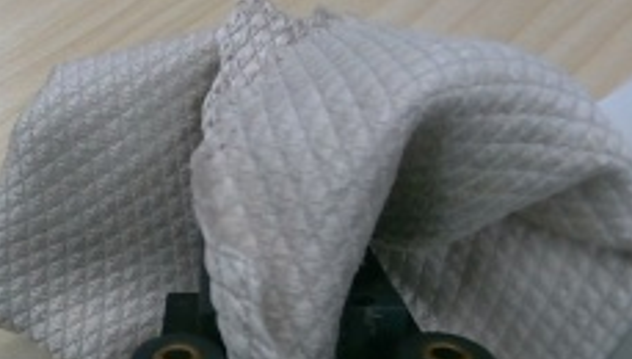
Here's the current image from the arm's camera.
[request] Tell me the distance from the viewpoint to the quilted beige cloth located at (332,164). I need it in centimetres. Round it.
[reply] 7 centimetres
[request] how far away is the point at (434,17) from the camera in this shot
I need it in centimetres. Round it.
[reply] 18 centimetres
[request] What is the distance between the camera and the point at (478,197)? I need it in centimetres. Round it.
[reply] 9 centimetres
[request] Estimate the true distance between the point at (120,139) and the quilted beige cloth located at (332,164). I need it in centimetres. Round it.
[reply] 4 centimetres
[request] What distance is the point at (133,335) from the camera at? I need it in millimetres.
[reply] 100 millimetres
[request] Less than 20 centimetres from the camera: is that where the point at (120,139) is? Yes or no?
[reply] yes
